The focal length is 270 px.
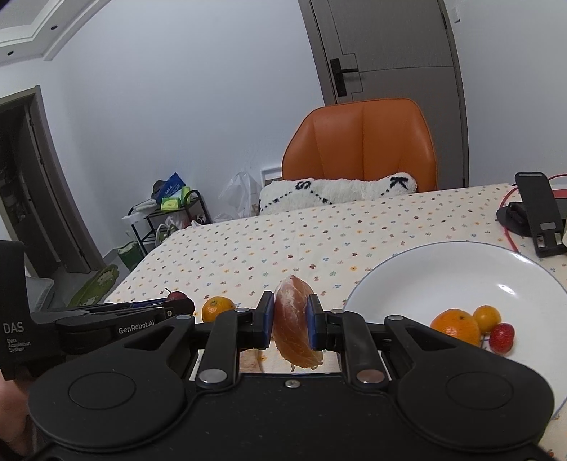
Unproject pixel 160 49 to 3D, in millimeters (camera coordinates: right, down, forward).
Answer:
(-881, -1283, 1446)

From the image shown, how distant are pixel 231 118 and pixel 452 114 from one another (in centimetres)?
141.8

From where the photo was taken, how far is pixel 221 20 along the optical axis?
1.304 meters

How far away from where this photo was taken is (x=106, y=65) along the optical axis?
5.037ft

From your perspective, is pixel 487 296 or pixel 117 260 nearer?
pixel 487 296

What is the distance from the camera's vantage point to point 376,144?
704mm

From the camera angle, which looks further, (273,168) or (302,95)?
(273,168)

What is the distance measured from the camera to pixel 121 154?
191.1 cm

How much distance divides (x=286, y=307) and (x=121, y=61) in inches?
91.72

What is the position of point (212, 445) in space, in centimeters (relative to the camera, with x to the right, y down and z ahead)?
(-1.3, 3.8, 3.5)

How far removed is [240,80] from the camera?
1.499 metres

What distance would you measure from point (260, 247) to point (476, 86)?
1500 millimetres

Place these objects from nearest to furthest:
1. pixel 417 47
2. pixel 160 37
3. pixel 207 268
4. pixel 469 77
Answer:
pixel 207 268 → pixel 469 77 → pixel 417 47 → pixel 160 37

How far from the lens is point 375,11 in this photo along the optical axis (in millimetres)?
1116

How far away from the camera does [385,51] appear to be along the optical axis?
123.4cm

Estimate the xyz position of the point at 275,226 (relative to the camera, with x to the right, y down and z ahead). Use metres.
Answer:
(-0.015, -0.007, 0.469)

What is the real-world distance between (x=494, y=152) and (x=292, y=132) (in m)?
1.205

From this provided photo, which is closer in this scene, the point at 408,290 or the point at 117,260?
the point at 408,290

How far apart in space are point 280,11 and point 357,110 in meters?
1.111

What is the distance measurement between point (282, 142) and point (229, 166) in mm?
407

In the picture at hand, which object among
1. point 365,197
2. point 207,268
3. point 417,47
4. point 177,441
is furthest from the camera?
point 417,47

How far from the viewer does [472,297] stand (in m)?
0.201

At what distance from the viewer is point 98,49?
1.461 meters
